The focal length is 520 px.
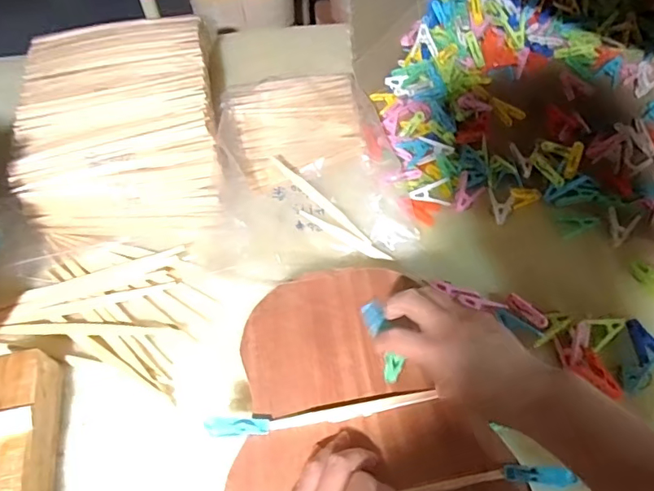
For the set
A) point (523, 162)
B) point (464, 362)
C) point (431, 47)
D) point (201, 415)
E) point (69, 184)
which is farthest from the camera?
point (431, 47)

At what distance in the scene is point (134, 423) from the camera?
527 millimetres

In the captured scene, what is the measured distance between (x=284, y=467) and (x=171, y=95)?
1.622 feet

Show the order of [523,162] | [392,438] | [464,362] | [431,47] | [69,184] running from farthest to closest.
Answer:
[431,47] > [523,162] > [69,184] > [392,438] > [464,362]

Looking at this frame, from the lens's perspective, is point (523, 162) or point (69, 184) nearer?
point (69, 184)

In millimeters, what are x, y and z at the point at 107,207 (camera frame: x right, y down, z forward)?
(-264, -46, 621)

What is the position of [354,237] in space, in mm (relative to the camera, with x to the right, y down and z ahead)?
(33, -9, 625)

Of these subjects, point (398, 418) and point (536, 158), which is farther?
point (536, 158)

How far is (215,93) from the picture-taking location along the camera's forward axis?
802 millimetres

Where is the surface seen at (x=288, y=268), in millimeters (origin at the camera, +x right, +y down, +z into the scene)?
(-46, 28, 613)

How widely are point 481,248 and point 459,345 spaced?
0.259 meters

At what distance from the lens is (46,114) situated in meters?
0.665

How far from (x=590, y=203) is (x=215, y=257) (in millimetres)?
475

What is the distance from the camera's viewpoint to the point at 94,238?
628 millimetres

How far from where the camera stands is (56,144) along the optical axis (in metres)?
0.648

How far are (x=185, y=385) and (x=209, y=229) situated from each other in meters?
0.189

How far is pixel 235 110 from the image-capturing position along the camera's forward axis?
0.720m

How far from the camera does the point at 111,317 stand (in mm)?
585

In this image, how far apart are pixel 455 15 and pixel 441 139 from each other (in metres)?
0.243

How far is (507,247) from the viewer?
2.069 ft

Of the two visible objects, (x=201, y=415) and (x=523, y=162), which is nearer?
(x=201, y=415)

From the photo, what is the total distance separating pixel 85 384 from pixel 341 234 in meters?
0.326

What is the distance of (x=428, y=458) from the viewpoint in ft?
1.443
